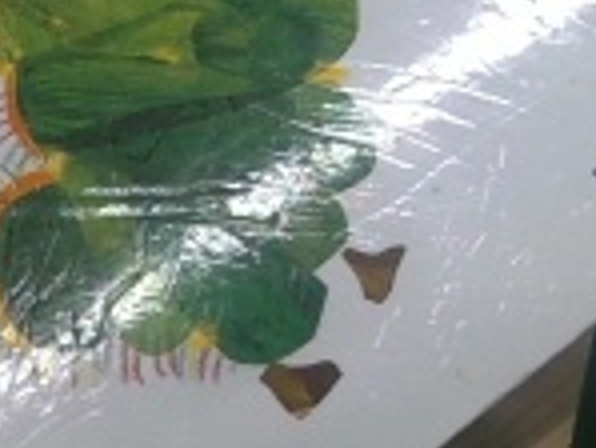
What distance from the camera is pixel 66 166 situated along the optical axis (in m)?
0.086

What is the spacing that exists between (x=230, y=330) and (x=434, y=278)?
0.070 ft

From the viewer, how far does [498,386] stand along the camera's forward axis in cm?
8.7

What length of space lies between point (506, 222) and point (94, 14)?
48mm

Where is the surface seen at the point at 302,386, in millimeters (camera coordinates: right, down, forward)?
(0, 15, 83)

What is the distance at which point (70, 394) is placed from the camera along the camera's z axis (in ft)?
0.255

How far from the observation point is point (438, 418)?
0.085 meters

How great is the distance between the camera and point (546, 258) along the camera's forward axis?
92 millimetres

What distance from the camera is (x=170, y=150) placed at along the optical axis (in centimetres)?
8.9

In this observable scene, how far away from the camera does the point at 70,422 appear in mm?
77

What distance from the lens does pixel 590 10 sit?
0.346 feet

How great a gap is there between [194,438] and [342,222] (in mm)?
27

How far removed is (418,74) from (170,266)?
3.5 cm

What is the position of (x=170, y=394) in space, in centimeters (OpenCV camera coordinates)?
(-1.2, 1.6, 8.0)

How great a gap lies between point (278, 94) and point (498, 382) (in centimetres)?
3.7

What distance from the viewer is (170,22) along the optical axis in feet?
0.310

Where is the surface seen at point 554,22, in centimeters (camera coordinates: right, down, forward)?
(2.7, -2.2, 10.4)

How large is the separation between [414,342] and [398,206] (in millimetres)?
14
